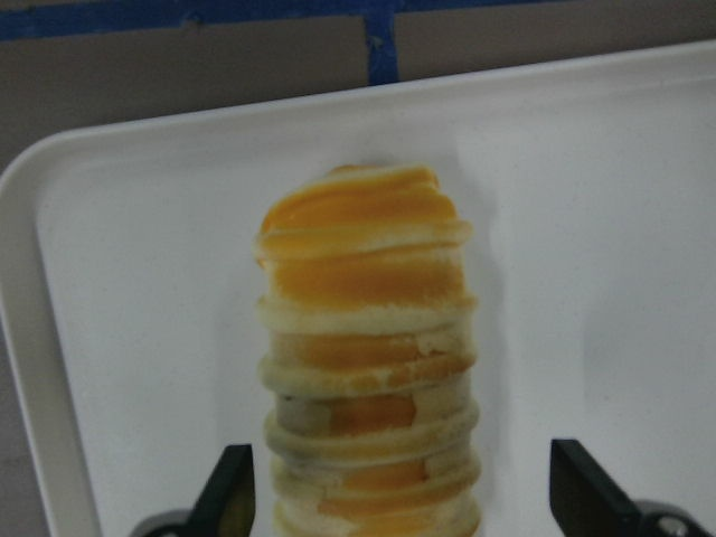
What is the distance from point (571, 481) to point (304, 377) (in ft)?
0.241

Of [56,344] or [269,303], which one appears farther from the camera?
[56,344]

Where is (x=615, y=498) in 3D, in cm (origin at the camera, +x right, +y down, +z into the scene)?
(5.6, 5.1, 11.4)

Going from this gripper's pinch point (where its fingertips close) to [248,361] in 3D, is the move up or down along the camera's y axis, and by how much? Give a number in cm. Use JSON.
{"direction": "up", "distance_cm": 2.5}

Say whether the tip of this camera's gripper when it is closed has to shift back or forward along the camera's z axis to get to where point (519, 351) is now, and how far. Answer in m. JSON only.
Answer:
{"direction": "forward", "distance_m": 0.024}

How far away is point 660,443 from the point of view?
0.190m

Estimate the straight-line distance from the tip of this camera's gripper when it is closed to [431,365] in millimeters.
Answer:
37

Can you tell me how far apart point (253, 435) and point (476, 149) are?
126 millimetres

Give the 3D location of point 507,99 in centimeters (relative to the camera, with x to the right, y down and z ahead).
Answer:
(4.9, -5.6, 17.3)

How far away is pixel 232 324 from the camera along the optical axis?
18.0cm

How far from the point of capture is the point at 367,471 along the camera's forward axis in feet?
0.466

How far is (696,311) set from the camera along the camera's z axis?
0.604 feet

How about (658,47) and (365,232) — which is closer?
(365,232)

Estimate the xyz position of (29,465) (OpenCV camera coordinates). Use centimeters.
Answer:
(-12.0, 7.1, 18.7)

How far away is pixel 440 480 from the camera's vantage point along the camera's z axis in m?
0.147

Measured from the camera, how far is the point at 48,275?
6.94 inches

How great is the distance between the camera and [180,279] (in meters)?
0.178

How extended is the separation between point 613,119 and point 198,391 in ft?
0.558

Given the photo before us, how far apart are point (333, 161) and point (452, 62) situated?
0.051m

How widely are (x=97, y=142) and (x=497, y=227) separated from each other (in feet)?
0.442

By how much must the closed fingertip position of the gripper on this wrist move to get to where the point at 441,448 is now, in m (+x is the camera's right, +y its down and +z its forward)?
(0.011, -0.007, -0.015)

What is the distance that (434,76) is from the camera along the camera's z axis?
0.174 metres

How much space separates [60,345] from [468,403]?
5.45 inches

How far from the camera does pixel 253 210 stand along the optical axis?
176mm
